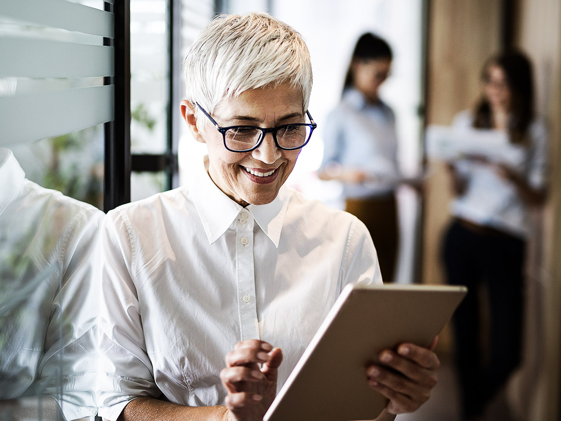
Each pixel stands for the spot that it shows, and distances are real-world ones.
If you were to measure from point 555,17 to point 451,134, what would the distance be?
30.1 inches

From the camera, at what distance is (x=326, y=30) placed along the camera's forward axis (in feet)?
12.6

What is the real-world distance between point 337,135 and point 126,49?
6.67ft

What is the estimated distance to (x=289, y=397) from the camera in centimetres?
90

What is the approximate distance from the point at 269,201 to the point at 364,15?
3078 mm

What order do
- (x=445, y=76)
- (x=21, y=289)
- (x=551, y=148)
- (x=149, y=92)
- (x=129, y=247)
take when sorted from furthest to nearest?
(x=445, y=76)
(x=551, y=148)
(x=149, y=92)
(x=129, y=247)
(x=21, y=289)

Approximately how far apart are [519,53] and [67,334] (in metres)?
2.74

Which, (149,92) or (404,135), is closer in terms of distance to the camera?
(149,92)

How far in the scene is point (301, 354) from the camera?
1.16m

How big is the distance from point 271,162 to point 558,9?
237 cm

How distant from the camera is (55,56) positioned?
37.6 inches

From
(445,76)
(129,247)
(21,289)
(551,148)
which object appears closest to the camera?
(21,289)

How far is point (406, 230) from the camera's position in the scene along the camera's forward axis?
389cm

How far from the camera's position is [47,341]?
0.97 meters

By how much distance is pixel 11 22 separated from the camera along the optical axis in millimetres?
798

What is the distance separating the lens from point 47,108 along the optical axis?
0.92m

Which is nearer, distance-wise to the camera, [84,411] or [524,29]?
[84,411]

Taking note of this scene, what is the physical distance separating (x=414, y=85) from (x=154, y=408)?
316 cm

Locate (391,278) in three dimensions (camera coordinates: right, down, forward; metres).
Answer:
(0.68, 0.41, 3.47)

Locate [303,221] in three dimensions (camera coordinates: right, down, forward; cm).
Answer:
(5, 2, 122)

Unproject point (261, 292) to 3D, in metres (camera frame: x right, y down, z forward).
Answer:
(-0.04, 0.17, 1.15)

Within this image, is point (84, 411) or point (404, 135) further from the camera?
point (404, 135)

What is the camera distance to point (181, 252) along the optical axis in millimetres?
1143
